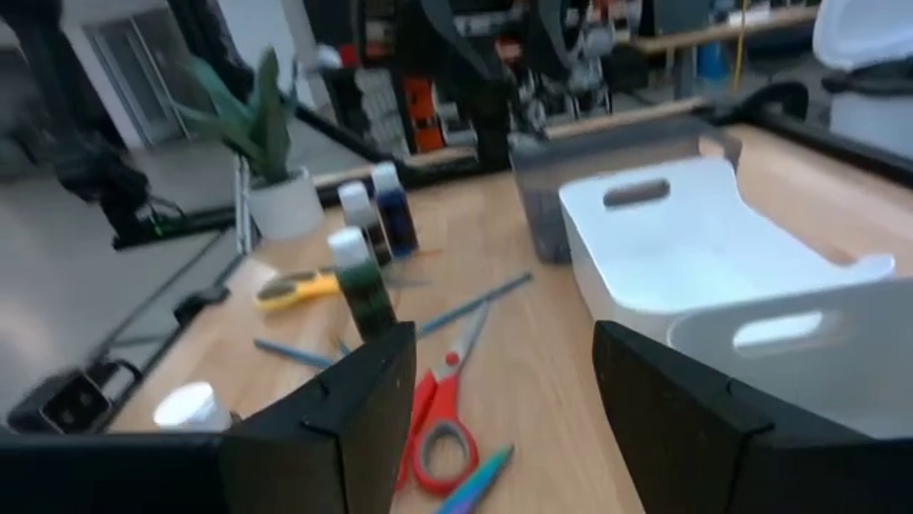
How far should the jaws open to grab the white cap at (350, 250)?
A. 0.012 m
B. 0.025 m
B. 0.025 m
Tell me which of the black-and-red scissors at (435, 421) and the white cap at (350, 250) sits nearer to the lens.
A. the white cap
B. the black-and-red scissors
B. the black-and-red scissors
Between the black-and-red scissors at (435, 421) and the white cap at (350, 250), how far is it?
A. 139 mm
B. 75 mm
A. 139 mm
